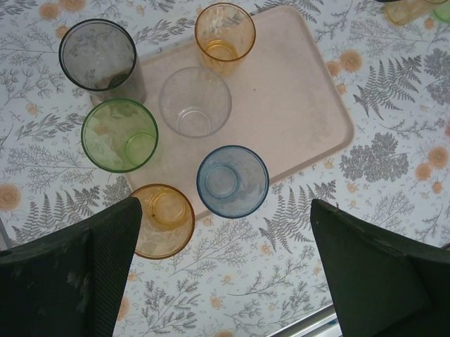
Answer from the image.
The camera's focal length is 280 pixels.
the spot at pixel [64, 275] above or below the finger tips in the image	below
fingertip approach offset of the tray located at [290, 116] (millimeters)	291
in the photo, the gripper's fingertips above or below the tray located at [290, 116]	below
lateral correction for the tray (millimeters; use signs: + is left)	-110
